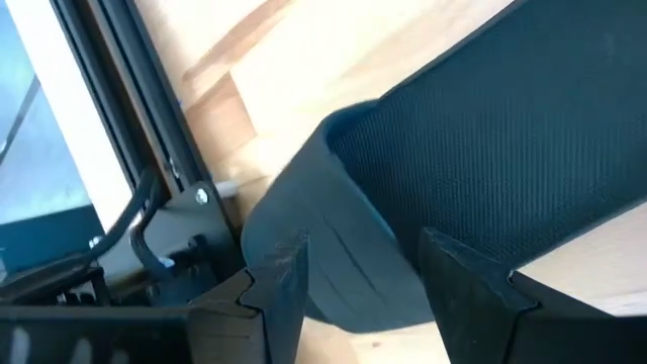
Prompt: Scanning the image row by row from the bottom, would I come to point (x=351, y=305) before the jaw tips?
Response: Yes

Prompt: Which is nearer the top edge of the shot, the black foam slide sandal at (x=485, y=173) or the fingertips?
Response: The black foam slide sandal at (x=485, y=173)

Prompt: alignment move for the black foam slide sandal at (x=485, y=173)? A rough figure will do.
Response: Right by 2 inches / up by 1 inch

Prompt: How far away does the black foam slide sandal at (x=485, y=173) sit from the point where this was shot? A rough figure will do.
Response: 4 inches

